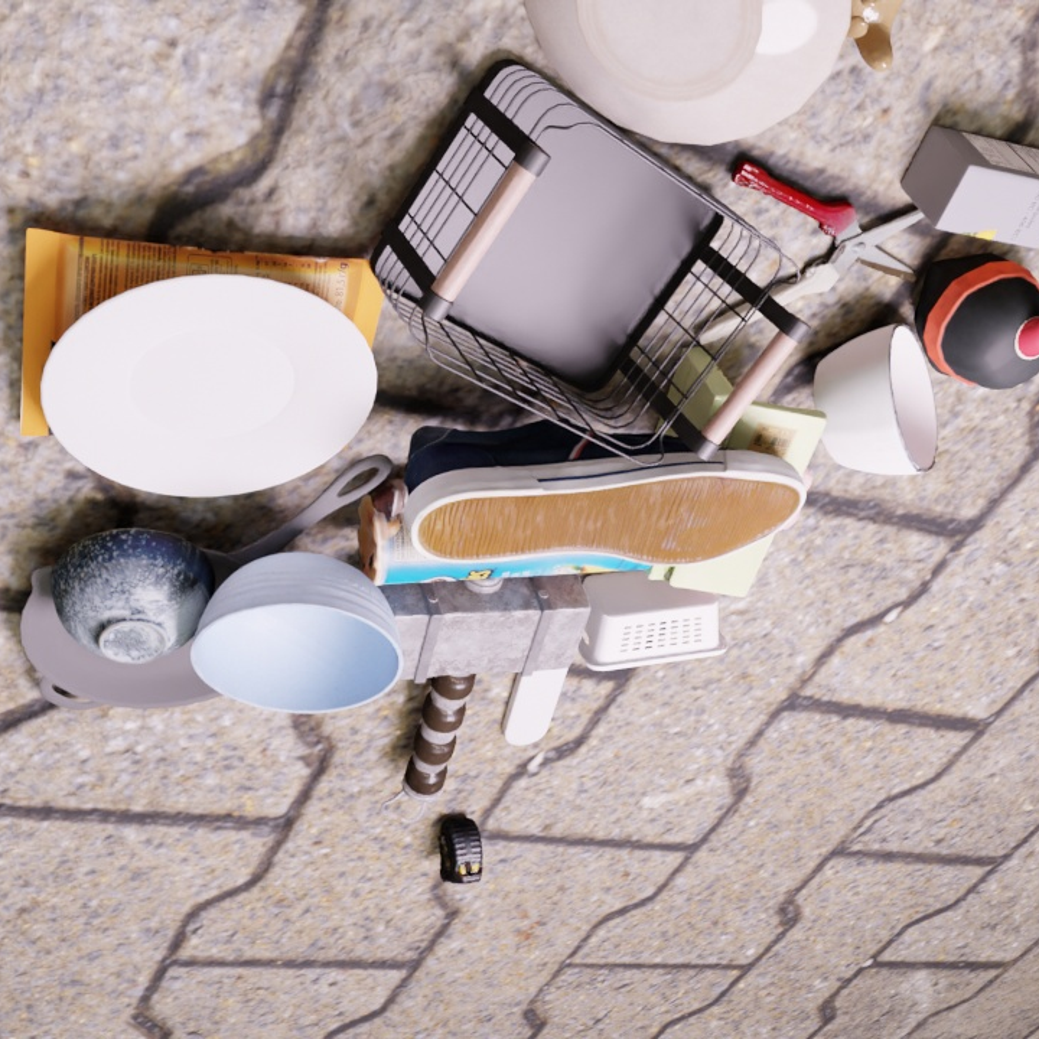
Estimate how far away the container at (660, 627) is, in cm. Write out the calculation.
Edges: (578, 647), (723, 647)
Physical size: about 12.4 cm
Size in the image = 723 - 578 = 145 px
Focal length: about 1320 px
Depth = focal length * physical size / size in the image = 1320 * 12.4 / 145 = 112.9 cm
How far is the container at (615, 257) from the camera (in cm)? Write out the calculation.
Edges: (432, 157), (763, 387)
Physical size: about 25.1 cm
Size in the image = sqrt((763 - 432)^2 + (387 - 157)^2) = 403 px
Depth = focal length * physical size / size in the image = 1320 * 25.1 / 403 = 82.2 cm
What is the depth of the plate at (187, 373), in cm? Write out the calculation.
Edges: (37, 390), (376, 390)
Physical size: about 21.7 cm
Size in the image = 376 - 37 = 339 px
Depth = focal length * physical size / size in the image = 1320 * 21.7 / 339 = 84.5 cm
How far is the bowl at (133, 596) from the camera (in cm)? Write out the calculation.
Edges: (51, 587), (215, 587)
Physical size: about 11.7 cm
Size in the image = 215 - 51 = 164 px
Depth = focal length * physical size / size in the image = 1320 * 11.7 / 164 = 94.2 cm
